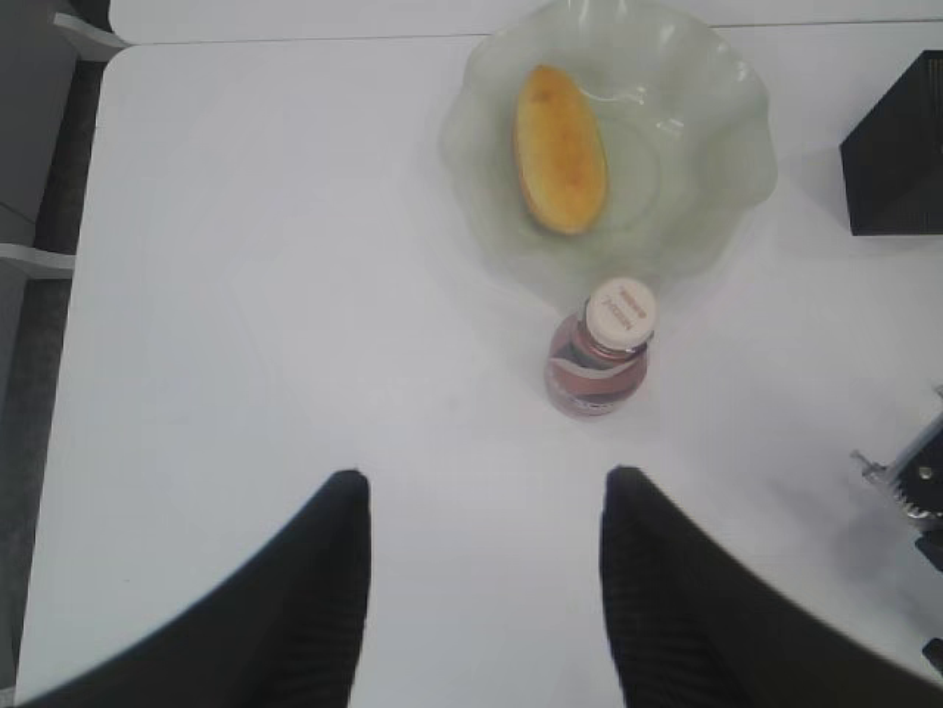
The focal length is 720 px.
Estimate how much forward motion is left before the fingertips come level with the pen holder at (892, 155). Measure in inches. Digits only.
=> 14.4
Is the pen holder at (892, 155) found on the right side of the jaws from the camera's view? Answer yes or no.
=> Yes
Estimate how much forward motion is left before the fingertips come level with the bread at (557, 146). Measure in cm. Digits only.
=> 37.7
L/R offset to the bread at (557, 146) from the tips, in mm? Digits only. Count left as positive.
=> -50
